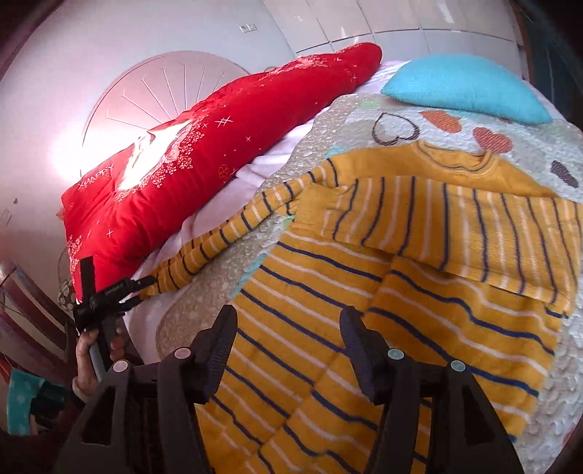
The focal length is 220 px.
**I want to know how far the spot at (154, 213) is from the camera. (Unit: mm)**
433 mm

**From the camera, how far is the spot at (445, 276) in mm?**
159 mm

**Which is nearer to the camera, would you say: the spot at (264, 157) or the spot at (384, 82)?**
The spot at (264, 157)

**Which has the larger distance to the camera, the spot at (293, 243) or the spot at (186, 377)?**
The spot at (293, 243)

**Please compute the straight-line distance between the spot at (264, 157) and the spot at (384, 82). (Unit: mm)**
639 mm

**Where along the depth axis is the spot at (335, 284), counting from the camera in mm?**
229 mm

